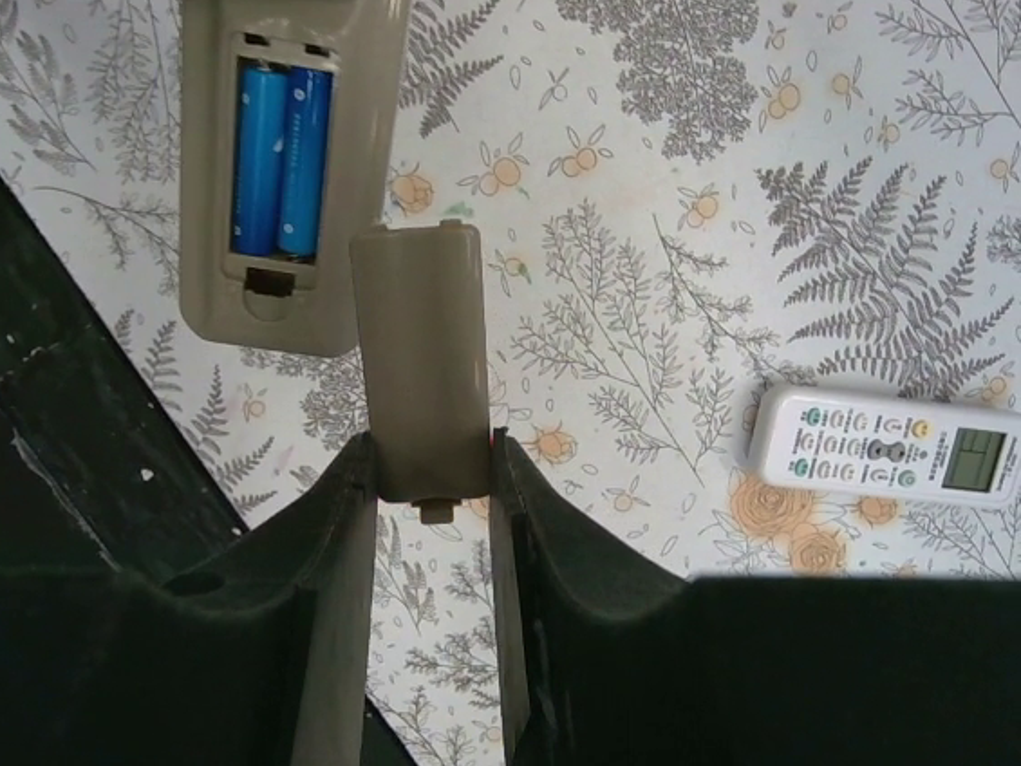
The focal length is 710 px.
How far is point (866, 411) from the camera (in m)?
0.329
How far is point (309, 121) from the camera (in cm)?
15.7
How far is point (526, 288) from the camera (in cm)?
33.4
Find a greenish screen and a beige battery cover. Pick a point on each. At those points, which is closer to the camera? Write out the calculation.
Greenish screen: pixel (973, 459), depth ≈ 33.7 cm
Beige battery cover: pixel (427, 353), depth ≈ 13.5 cm
Compare the depths: 13.5 < 33.7
Closer to the camera: beige battery cover
